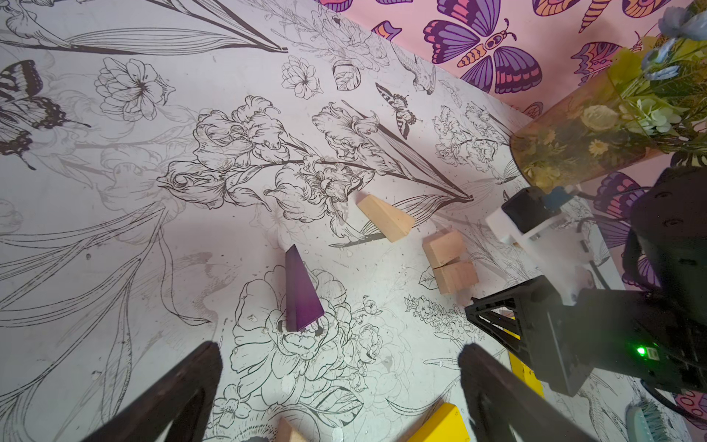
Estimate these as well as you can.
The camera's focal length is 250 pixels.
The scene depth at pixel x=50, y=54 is twenty centimetres.
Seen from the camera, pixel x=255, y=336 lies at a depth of twenty centimetres.
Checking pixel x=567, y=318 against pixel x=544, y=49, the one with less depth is pixel x=567, y=318.
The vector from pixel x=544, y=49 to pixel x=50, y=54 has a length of seventy-seven centimetres.
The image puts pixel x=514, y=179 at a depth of forty-nine centimetres.
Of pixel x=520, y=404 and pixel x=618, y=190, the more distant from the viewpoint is pixel x=618, y=190.
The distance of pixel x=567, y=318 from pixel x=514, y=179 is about thirty-six centimetres.
